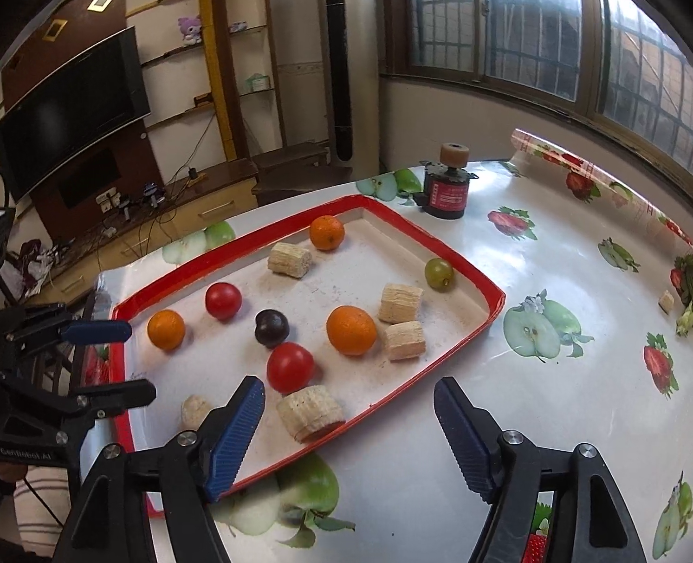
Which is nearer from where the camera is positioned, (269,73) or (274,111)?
(269,73)

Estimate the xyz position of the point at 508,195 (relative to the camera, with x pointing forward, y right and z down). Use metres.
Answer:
(0.386, 0.254, -0.141)

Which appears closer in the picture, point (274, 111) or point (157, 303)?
point (157, 303)

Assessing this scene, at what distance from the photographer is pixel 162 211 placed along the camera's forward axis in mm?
1392

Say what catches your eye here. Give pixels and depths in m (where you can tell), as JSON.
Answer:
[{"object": "television", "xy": [71, 120]}, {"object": "black-and-red jar", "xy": [447, 195], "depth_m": 0.313}]

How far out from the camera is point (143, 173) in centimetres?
150.2

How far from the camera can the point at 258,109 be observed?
1.66 m

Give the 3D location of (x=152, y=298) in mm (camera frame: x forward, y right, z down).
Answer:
(235, -191, 13)

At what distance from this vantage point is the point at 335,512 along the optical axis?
12.4cm

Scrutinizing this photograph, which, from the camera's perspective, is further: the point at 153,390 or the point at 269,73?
the point at 269,73

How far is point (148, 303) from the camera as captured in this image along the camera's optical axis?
9.20 inches

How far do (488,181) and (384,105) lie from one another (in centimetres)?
177.8

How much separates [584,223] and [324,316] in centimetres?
43.5

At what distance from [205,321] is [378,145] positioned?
1.96 meters

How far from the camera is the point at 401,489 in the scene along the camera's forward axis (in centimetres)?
13.2

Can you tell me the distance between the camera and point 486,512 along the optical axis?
0.11m

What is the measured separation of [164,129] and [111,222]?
2.319 feet

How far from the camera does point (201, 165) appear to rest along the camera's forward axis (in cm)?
174.2
